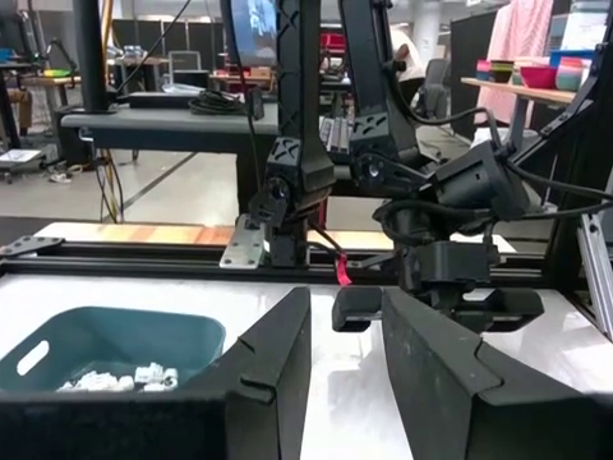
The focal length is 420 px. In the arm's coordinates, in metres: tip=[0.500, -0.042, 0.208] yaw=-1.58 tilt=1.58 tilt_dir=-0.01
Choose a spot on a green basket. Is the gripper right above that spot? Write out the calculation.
Green basket: pixel (97, 339)
Where the gripper would land: below the image
Error right in the image ≈ -0.191 m
Error up in the image ≈ 0.213 m
Image right, in the arm's axes = (cos(yaw), sin(yaw)) = (cos(-1.58), sin(-1.58)) = (-0.009, -1.000)
Image up, in the arm's axes = (-sin(yaw), cos(yaw)) = (1.000, -0.009)
Move = error right · image right + error up · image up = -0.191 · (-0.009, -1.000) + 0.213 · (1.000, -0.009) = (0.215, 0.189) m
New position = tip + move = (0.500, -0.042) + (0.215, 0.189) = (0.715, 0.147) m
Length of the move = √(0.215² + 0.189²) = 0.286 m
Lined up (within 0.02 m)? 0.286 ≥ 0.02, so no
